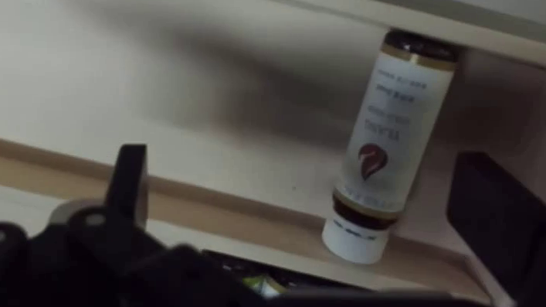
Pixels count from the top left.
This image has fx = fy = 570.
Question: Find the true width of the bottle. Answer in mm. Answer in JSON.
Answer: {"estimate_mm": 24}

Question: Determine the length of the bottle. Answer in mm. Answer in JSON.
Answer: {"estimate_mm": 81}

